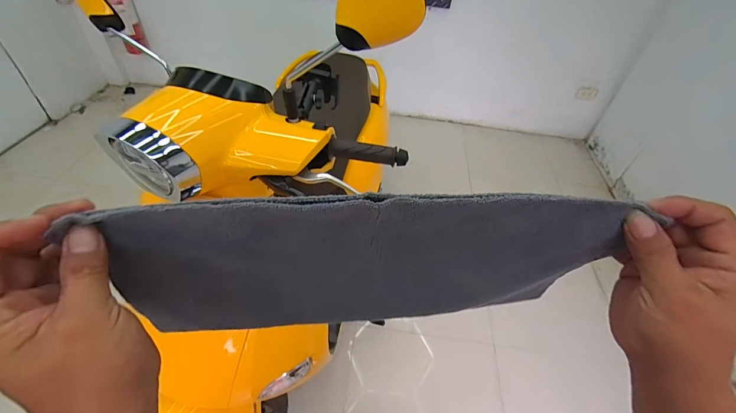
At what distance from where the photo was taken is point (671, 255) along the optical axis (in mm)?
228

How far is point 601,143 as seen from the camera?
2.255 m

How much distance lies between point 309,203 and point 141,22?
9.123 feet

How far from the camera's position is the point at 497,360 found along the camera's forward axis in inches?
54.33

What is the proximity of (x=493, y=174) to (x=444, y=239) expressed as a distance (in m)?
2.253

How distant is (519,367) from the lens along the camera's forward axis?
1.350m

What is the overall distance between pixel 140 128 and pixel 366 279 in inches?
15.83

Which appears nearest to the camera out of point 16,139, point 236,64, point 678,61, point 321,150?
point 321,150

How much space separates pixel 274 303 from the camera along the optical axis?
32.5 centimetres

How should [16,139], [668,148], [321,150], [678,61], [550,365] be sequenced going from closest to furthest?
[321,150], [550,365], [678,61], [668,148], [16,139]

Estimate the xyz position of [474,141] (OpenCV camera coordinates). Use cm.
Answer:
(75.2, -45.9, 244.6)

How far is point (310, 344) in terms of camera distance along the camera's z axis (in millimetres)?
758

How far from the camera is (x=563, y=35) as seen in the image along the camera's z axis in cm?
202.6

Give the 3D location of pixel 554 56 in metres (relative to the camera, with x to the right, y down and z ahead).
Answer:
(1.158, -0.931, 2.136)

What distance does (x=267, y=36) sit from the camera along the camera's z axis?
2.478m

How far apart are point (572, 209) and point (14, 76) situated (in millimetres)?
2937

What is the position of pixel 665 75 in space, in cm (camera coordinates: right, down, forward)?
(143.9, -63.6, 166.8)

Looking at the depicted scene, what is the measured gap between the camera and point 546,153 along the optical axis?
246.0 cm

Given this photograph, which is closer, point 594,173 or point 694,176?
point 694,176

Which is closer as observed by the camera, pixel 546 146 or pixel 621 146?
pixel 621 146

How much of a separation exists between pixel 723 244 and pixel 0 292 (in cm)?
41.9

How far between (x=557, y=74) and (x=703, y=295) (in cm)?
241.1

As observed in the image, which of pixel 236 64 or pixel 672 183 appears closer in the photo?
pixel 672 183
